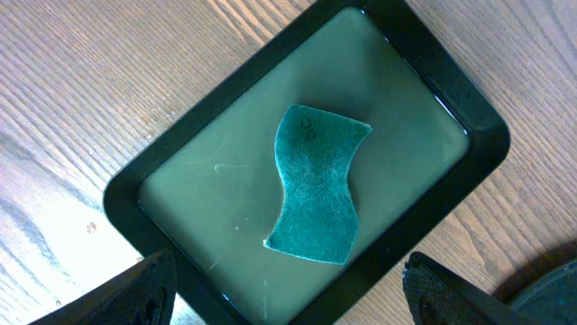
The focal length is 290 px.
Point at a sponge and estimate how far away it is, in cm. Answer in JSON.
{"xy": [315, 184], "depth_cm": 22.5}
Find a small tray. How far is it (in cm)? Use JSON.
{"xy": [442, 76], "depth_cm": 24.3}
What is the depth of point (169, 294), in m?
0.092
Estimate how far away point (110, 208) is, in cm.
20.3
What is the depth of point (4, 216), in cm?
23.5
